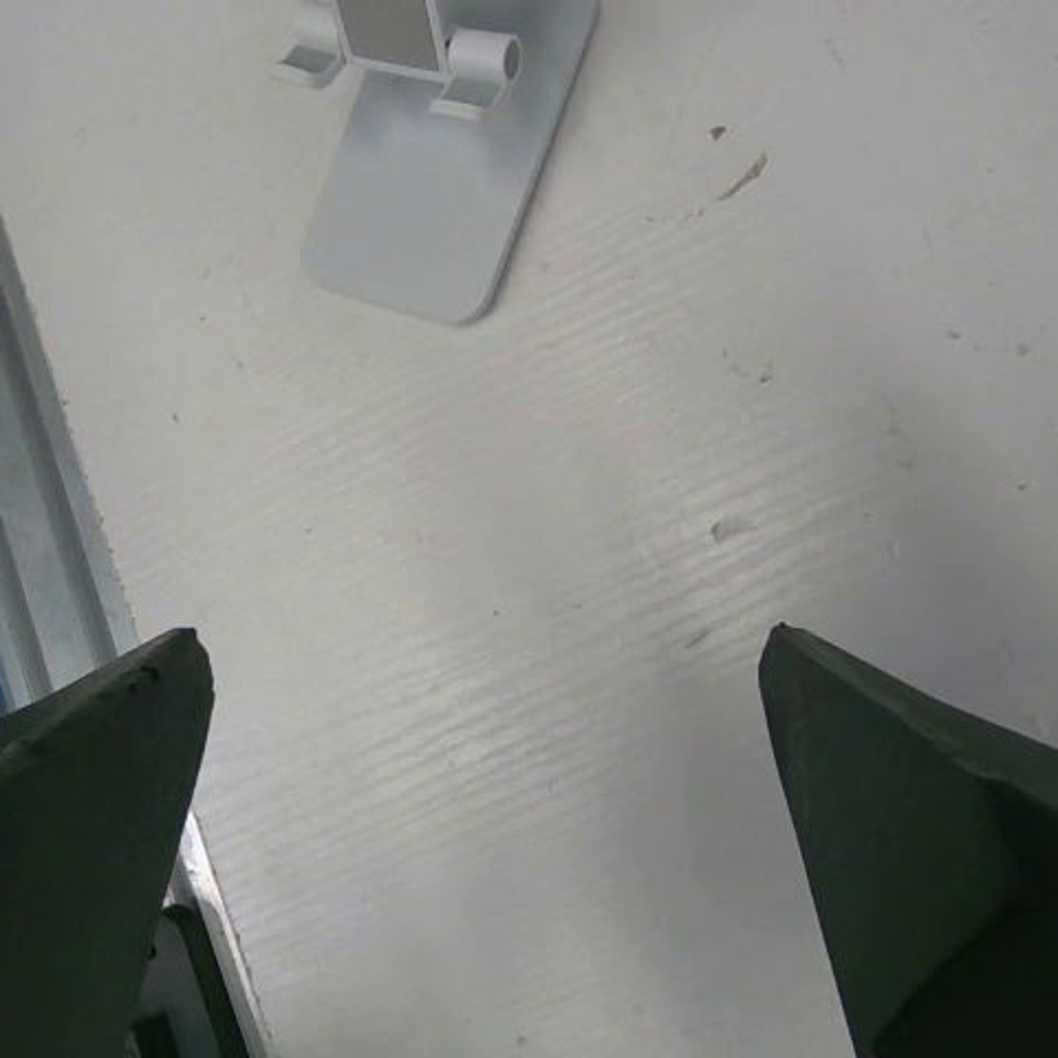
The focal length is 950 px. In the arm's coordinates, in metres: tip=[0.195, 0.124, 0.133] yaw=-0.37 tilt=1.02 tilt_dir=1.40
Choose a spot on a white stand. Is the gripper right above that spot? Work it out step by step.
White stand: at (444, 148)
Where the gripper would land: (632, 645)
Offset right in the image ≈ -0.054 m
Offset up in the image ≈ 0.154 m
Image right, in the arm's axes = (cos(yaw), sin(yaw)) = (cos(-0.37), sin(-0.37)) = (0.932, -0.362)
Image up, in the arm's axes = (-sin(yaw), cos(yaw)) = (0.362, 0.932)
Move = offset right * image right + offset up * image up = -0.054 * (0.932, -0.362) + 0.154 * (0.362, 0.932) = (0.005, 0.163) m
Goal = tip + move = (0.195, 0.124) + (0.005, 0.163) = (0.200, 0.287) m
Length of the move = sqrt(0.005^2 + 0.163^2) = 0.163 m
Lined up (within 0.02 m)? 0.163 >= 0.02, so no
